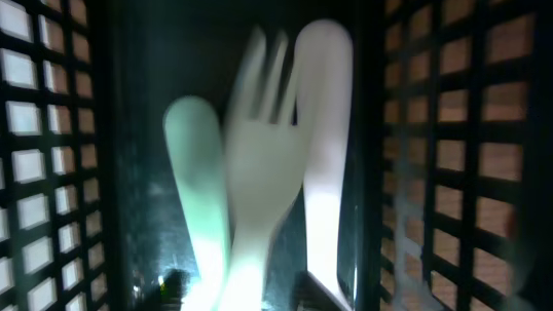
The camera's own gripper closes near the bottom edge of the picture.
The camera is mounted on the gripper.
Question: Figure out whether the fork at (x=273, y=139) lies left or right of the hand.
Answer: right

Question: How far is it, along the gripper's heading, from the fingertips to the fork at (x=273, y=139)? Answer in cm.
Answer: 5.0

